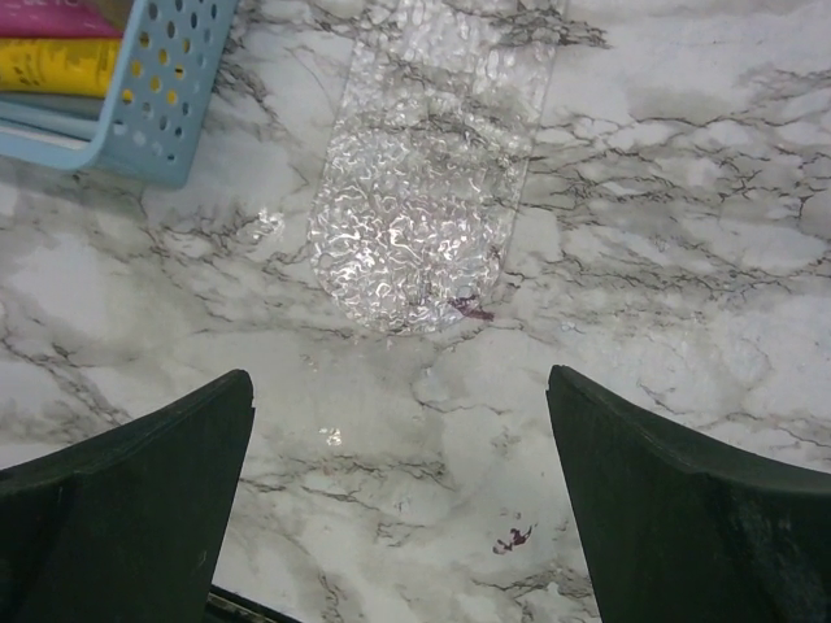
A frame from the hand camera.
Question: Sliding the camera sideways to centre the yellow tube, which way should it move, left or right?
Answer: left

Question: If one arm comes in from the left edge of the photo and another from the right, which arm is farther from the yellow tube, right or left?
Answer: right

